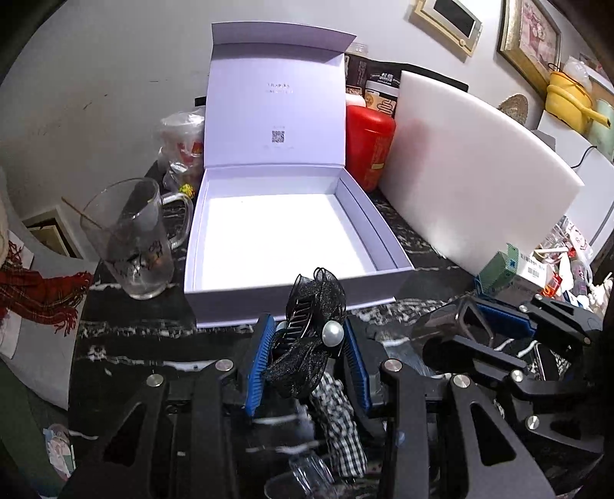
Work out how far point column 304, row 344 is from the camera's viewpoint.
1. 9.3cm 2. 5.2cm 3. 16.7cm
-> 1
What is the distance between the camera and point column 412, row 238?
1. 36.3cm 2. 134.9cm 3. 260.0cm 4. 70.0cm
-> 1
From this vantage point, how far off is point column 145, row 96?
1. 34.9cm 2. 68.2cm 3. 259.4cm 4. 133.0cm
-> 1
